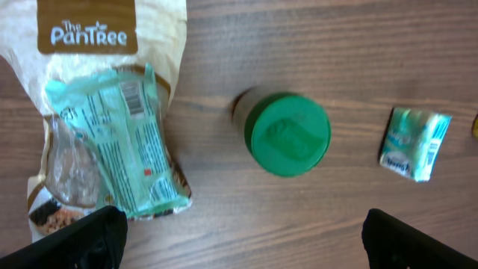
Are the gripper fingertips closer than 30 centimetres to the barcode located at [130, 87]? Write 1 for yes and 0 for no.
1
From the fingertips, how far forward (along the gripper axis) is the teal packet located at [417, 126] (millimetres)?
Around 171 millimetres
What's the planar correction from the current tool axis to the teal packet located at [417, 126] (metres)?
0.195 metres to the right; 0.036 metres down
